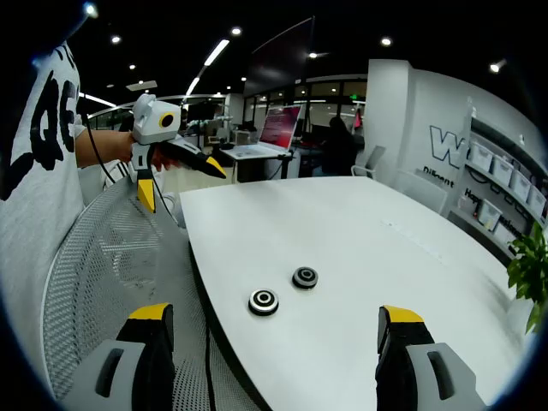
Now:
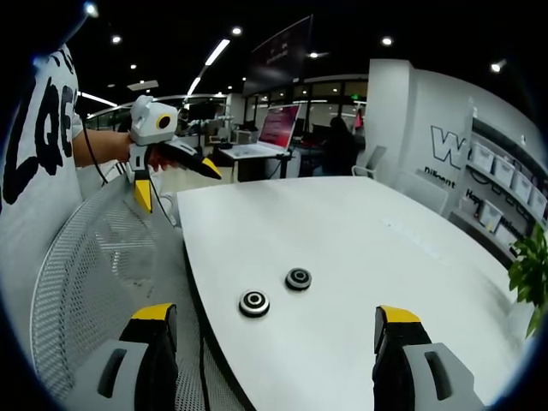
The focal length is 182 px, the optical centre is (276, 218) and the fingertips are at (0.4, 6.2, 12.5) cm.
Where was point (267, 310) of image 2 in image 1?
[276, 308]
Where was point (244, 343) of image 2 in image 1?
[254, 342]
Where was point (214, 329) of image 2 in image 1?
[224, 328]
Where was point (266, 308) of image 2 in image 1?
[275, 307]
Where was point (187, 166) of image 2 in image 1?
[191, 165]
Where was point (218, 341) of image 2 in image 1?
[229, 340]
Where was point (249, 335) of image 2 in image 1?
[259, 333]
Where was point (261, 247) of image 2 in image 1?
[266, 246]
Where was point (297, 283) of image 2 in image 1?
[304, 282]
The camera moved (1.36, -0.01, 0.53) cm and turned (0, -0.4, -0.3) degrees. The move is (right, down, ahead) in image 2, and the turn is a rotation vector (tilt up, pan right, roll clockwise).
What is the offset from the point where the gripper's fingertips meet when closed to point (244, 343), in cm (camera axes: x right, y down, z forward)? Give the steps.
In image 1: (254, 342)
Lens distortion: too large to triangulate
Estimated depth ≈ 19.2 cm
Right of the camera ≈ -4.1 cm
Down from the camera ≈ 16.3 cm
Offset = (right, down, depth) - fingertips = (-4.1, 16.3, 19.2) - (0.4, 6.2, 12.5) = (-4.5, 10.1, 6.7) cm
Between the fingers? no
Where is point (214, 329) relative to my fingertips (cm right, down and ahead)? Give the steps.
In image 1: (224, 328)
Lens distortion: too large to triangulate
Estimated depth ≈ 20.4 cm
Right of the camera ≈ -8.4 cm
Down from the camera ≈ 15.2 cm
Offset = (right, down, depth) - fingertips = (-8.4, 15.2, 20.4) - (0.4, 6.2, 12.5) = (-8.8, 9.0, 7.9) cm
Between the fingers? no
